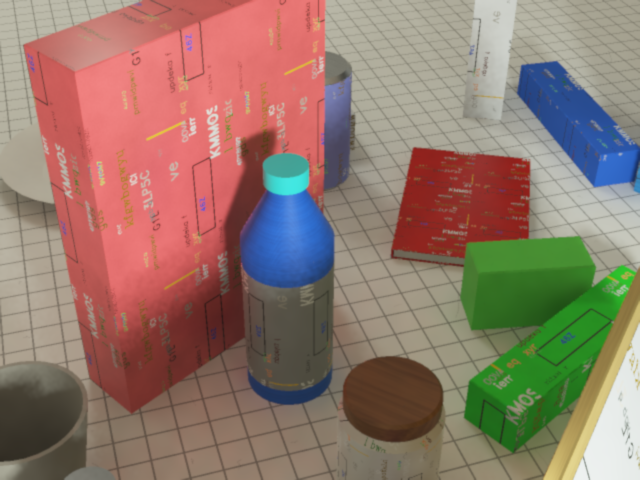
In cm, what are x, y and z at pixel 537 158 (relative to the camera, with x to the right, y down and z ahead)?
(22.3, -8.4, 97.9)

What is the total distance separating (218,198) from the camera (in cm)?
66.6

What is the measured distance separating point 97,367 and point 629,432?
0.397m

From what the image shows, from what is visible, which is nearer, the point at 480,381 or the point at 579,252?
the point at 480,381

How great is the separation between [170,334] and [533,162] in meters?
0.455

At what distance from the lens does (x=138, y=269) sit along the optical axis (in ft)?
2.090

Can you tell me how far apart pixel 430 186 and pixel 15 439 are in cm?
45.4

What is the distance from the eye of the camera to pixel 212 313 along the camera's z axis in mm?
718

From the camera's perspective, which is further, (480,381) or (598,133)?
(598,133)

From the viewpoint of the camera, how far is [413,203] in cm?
89.5

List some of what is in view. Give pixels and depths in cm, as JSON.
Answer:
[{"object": "jar", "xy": [390, 421], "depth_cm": 55.9}, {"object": "block", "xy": [523, 280], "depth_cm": 74.4}]

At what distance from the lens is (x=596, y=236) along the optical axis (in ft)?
2.866

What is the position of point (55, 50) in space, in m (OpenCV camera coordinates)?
(-0.153, -0.109, 0.552)

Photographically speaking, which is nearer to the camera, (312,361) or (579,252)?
(312,361)

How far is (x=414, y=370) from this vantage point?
59.2 cm

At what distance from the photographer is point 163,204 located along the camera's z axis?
24.73 inches

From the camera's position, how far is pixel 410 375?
58.9 cm

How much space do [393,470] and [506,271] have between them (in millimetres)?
223
